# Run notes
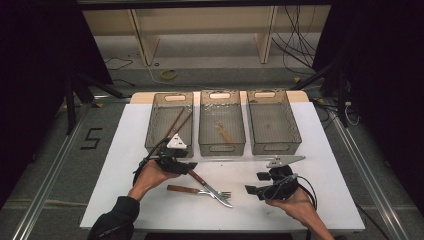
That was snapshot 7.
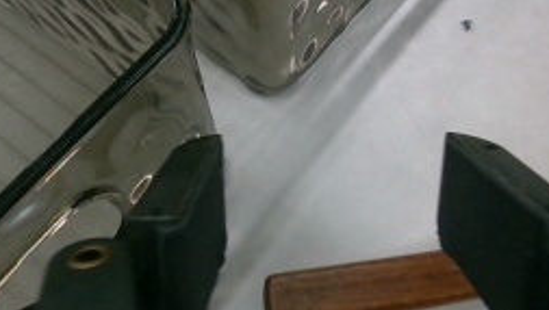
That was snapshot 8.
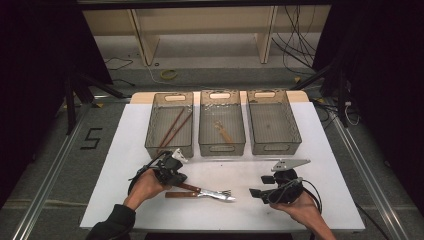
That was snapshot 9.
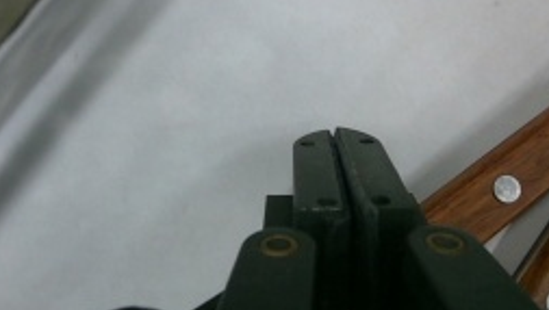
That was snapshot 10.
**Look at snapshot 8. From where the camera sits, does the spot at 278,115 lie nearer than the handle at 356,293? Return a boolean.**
False

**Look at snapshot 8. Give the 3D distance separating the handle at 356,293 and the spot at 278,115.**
0.064 metres.

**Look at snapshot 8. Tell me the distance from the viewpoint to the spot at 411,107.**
0.162 metres.

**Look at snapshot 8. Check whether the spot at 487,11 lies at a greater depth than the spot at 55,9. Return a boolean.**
True

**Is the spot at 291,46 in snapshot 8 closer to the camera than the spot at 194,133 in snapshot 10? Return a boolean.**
False

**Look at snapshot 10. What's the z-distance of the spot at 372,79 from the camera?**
0.115 metres.

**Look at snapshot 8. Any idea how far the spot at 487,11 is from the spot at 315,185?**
0.099 metres.

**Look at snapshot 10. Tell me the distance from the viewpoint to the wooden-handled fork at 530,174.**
0.101 metres.

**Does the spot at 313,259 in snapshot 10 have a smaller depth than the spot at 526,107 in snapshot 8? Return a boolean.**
True

